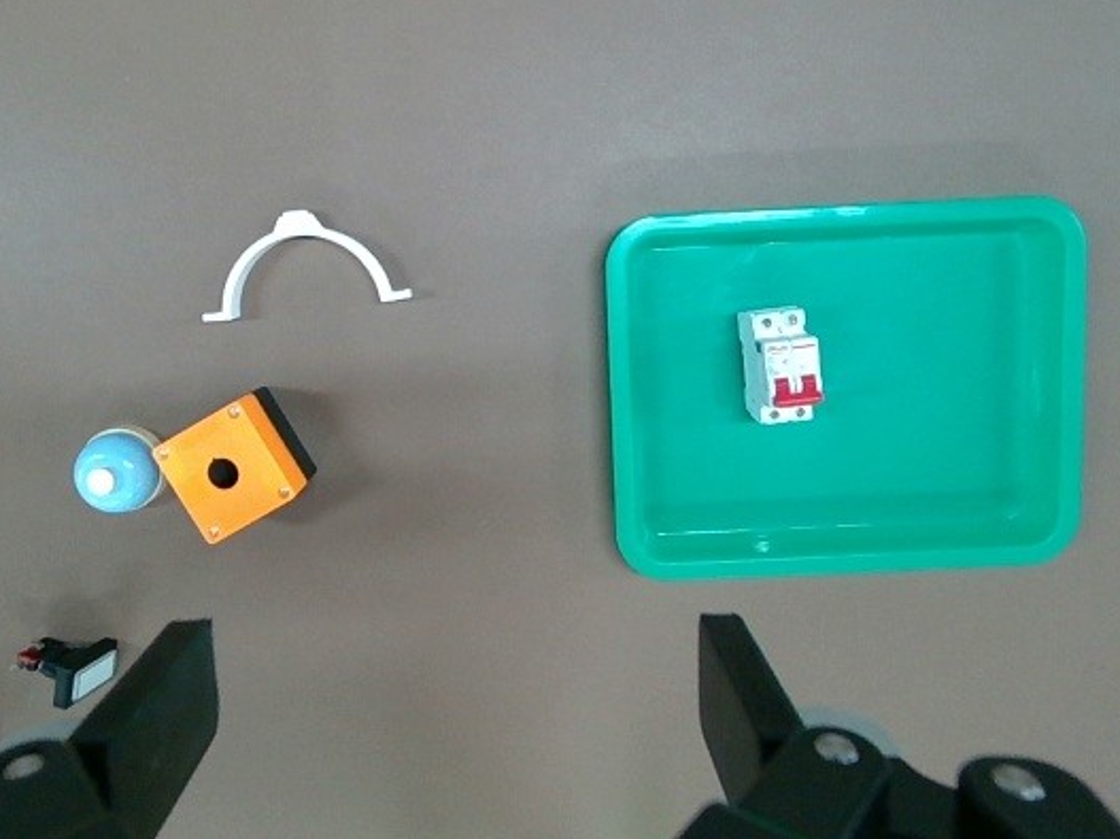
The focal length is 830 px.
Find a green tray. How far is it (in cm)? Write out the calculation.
Position in the image: (938, 457)
Edge pixels: (612, 399), (1083, 377)
Size in the image = sqrt((1083 - 612)^2 + (399 - 377)^2) = 472 px
Actual size: about 33.2 cm
Distance from the camera = focal length * actual size / size in the image = 830 * 33.2 / 472 = 58.4 cm
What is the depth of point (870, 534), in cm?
60.3
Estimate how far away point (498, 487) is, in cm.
61.9
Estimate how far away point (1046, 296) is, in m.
0.579
